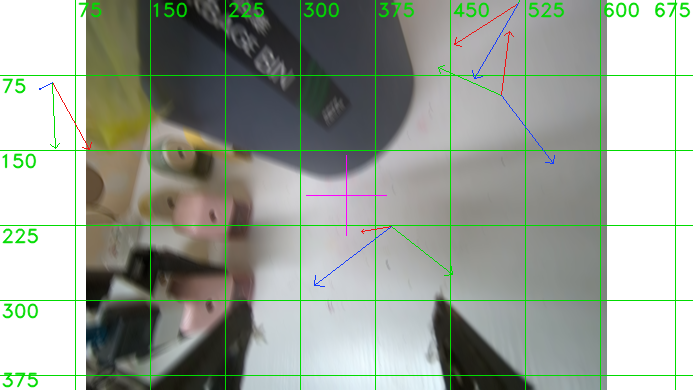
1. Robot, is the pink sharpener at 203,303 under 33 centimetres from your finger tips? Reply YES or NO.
YES.
